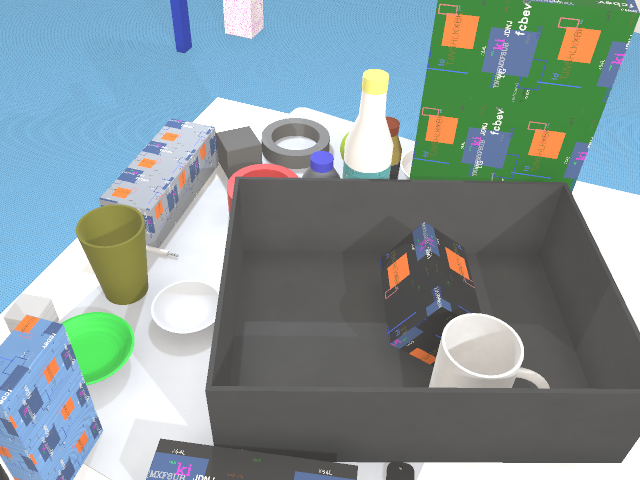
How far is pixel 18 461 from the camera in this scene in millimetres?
535

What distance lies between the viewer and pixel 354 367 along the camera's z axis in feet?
2.299

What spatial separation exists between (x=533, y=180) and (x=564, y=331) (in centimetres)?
19.4

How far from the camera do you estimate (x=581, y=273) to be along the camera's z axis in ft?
2.342

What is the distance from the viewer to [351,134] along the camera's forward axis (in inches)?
30.28

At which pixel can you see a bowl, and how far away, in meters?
(99, 344), 0.712 meters

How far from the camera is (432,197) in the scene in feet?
2.547

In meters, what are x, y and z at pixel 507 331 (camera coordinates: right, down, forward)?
(0.183, 0.090, 0.621)

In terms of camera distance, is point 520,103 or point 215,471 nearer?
point 215,471

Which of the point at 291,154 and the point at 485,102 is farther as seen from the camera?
the point at 291,154

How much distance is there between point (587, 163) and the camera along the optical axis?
8.030 feet

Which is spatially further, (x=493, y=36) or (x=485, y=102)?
(x=485, y=102)

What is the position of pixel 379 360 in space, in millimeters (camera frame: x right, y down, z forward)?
(66, 135, 709)

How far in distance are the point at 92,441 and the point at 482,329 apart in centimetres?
40.1

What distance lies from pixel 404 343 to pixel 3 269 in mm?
1643

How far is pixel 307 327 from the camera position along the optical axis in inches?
29.15

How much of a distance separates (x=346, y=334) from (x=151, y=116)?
6.852 ft

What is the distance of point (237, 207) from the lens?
740mm
